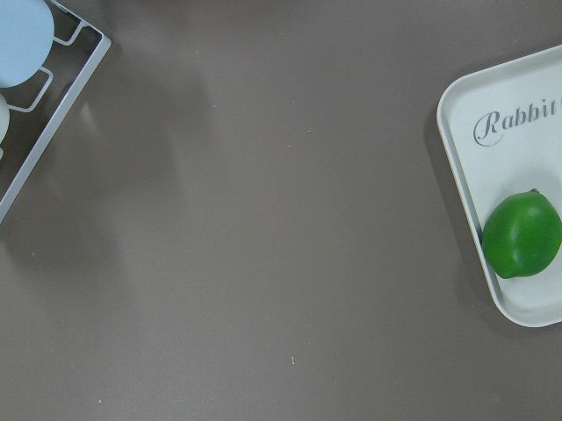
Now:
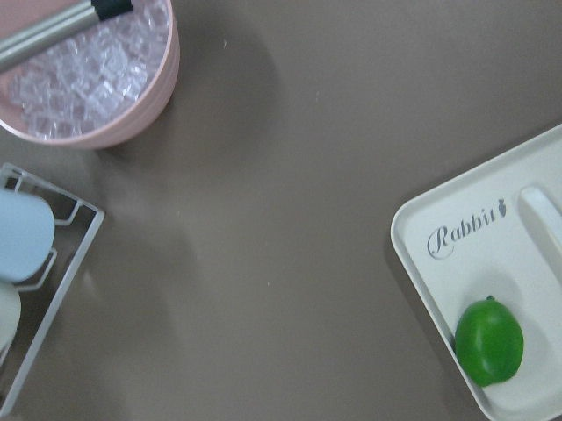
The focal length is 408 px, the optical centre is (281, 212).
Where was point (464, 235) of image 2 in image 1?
[517, 124]
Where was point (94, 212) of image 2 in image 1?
[98, 38]
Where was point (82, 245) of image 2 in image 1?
[84, 71]
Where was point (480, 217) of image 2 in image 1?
[539, 107]
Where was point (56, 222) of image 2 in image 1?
[56, 39]
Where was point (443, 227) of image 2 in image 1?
[495, 112]
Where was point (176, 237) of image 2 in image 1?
[193, 78]
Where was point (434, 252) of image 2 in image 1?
[480, 137]
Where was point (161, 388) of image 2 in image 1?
[158, 239]
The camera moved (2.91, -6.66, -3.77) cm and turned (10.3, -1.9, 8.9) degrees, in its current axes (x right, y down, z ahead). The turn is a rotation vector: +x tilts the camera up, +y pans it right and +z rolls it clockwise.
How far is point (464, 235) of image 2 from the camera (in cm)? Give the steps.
In image 1: (517, 124)
Lens distortion: small
With the camera's turn undone = (517, 124) rotated by (-10.3, 1.9, -8.9) degrees = (517, 162)
Parallax in y = 162 - 235 = -73 px
Pixels from centre = 162 - 212 = -50 px
Depth = (focal length * move down - pixels from centre * move ahead) / parallax = (408 * (-6.66) - (-50) * (-3.77)) / (-73) = (-2717.28 - 188.5) / (-73) = -2905.78 / (-73) = 39.8 cm
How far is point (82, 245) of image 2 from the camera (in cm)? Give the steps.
In image 1: (84, 71)
Lens distortion: small
With the camera's turn undone = (84, 71) rotated by (-10.3, 1.9, -8.9) degrees = (95, 179)
Parallax in y = 179 - 245 = -66 px
Pixels from centre = 179 - 212 = -33 px
Depth = (focal length * move down - pixels from centre * move ahead) / parallax = (408 * (-6.66) - (-33) * (-3.77)) / (-66) = (-2717.28 - 124.41) / (-66) = -2841.69 / (-66) = 43.1 cm
